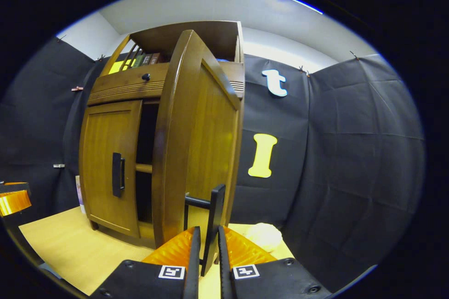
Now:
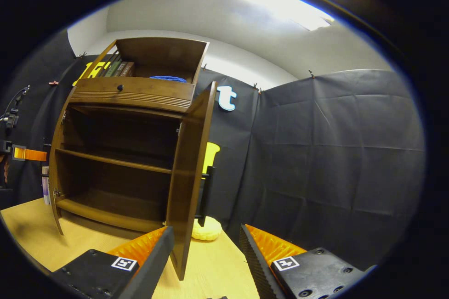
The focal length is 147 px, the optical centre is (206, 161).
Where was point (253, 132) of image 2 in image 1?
[311, 120]
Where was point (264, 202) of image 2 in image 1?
[327, 202]
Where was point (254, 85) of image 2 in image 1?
[300, 68]
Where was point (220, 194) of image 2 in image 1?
[279, 192]
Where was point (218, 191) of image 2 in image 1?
[277, 190]
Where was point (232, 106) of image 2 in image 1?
[284, 91]
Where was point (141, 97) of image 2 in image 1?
hidden
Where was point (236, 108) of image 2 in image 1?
[288, 93]
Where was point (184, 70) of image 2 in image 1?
[221, 55]
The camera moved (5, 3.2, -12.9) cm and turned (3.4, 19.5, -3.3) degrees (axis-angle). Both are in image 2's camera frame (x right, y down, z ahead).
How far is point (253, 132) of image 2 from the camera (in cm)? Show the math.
Match in image 1: (311, 120)
Lens distortion: too large to triangulate
Depth by eye ≈ 119.7 cm
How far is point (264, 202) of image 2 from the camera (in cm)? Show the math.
Match in image 1: (327, 202)
Lens distortion: too large to triangulate
Depth by eye ≈ 93.8 cm
